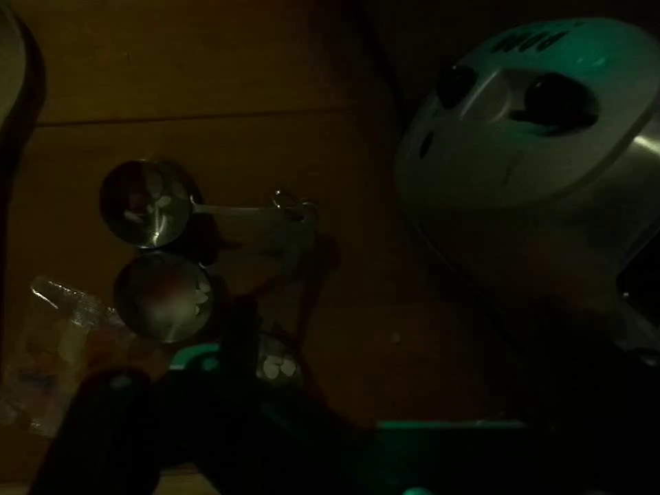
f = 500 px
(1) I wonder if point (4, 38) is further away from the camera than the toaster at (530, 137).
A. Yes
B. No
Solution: A. Yes
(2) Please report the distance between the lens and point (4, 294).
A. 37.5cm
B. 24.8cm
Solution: A. 37.5cm
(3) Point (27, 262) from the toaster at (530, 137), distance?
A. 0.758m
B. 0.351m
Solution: B. 0.351m
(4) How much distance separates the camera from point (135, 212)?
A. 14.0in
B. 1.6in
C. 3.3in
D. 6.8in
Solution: A. 14.0in
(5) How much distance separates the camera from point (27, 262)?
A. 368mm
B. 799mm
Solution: A. 368mm
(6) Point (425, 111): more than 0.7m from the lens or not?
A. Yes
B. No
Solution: B. No
